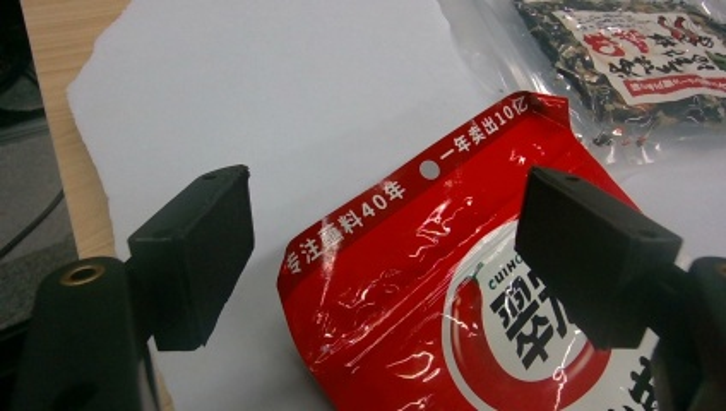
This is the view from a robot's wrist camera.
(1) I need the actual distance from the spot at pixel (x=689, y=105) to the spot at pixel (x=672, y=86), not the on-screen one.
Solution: 1.6 cm.
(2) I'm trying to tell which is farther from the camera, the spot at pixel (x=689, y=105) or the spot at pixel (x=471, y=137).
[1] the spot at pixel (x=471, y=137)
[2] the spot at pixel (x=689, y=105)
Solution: [2] the spot at pixel (x=689, y=105)
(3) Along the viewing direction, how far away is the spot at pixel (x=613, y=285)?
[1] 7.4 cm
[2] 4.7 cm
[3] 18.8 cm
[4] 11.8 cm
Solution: [1] 7.4 cm
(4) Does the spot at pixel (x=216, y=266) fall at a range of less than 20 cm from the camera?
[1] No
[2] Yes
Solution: [2] Yes
